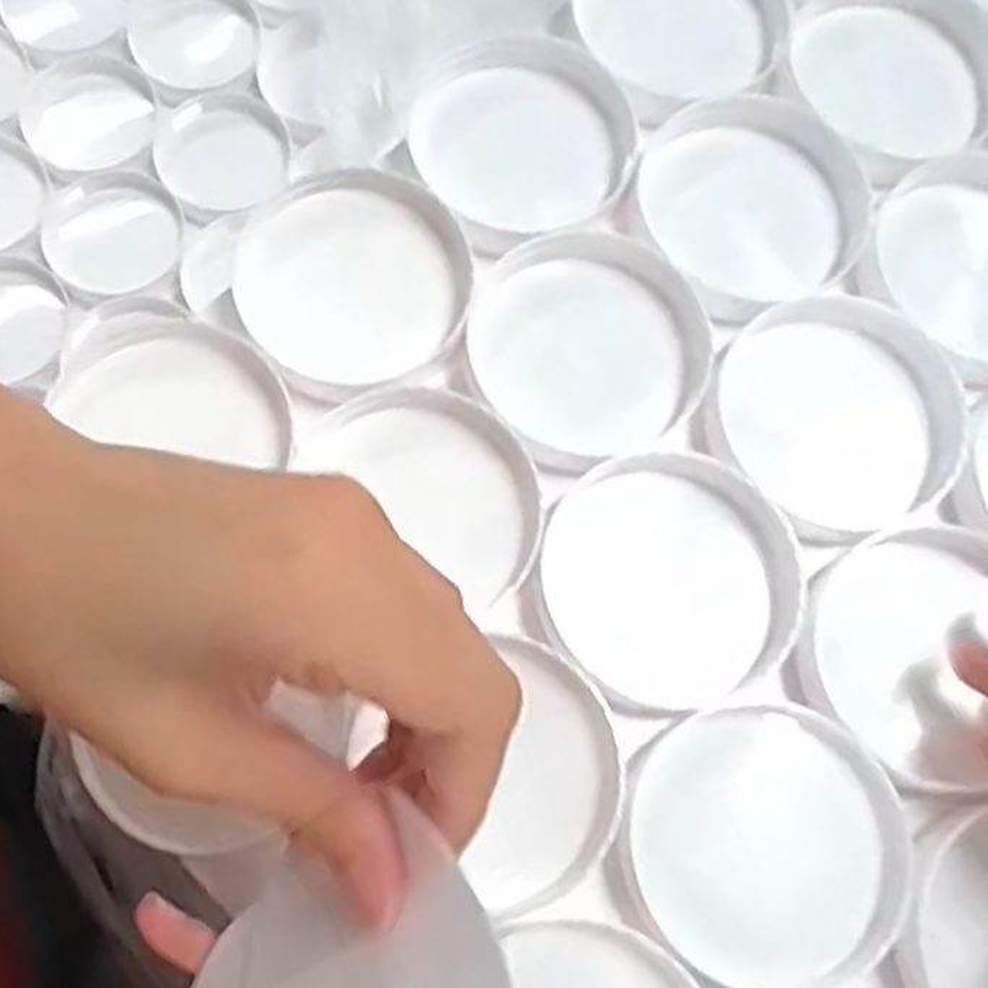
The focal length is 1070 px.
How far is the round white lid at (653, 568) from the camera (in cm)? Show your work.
Edges: (535, 584), (803, 584)
True size ≈ 8.2 cm
Size in the image = 803 - 535 = 268 px
Distance from the camera = focal length × true size / size in the image = 1070 × 8.2 / 268 = 32.7 cm
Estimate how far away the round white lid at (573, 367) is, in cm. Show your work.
Edges: (464, 351), (712, 351)
True size ≈ 8.1 cm
Size in the image = 712 - 464 = 248 px
Distance from the camera = focal length × true size / size in the image = 1070 × 8.1 / 248 = 34.9 cm
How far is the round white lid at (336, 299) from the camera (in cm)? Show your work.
Edges: (230, 287), (472, 287)
True size ≈ 8.0 cm
Size in the image = 472 - 230 = 242 px
Distance from the camera = focal length × true size / size in the image = 1070 × 8.0 / 242 = 35.4 cm
